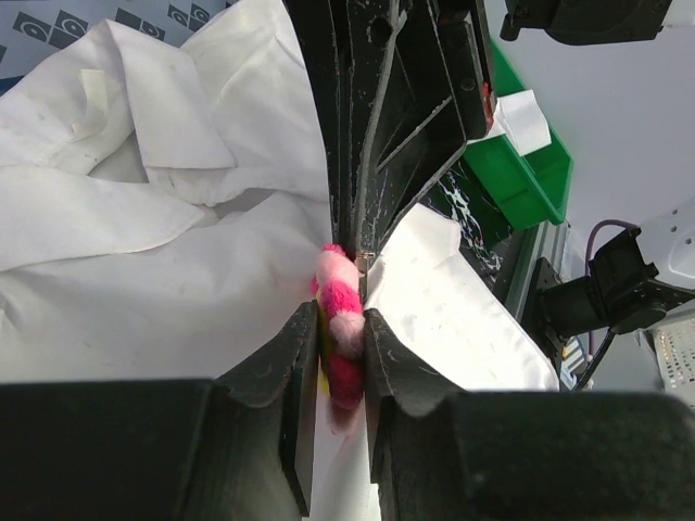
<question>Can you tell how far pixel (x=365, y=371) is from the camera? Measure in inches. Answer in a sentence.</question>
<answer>From the viewpoint of this photo, pixel (x=365, y=371) is 5.0 inches away.</answer>
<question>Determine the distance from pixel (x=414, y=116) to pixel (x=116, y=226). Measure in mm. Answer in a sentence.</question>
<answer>The real-world distance between pixel (x=414, y=116) and pixel (x=116, y=226) is approximately 157 millimetres.</answer>
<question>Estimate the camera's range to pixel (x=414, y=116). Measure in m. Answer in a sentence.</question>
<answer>Along the camera's viewing axis, pixel (x=414, y=116) is 0.176 metres out.</answer>
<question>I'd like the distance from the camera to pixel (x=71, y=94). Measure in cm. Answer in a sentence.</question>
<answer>From the lens, pixel (x=71, y=94) is about 22.5 centimetres away.</answer>
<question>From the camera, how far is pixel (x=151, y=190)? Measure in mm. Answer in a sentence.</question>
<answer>The z-distance from the camera to pixel (x=151, y=190) is 237 millimetres.</answer>
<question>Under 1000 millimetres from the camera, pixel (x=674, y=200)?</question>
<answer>yes</answer>
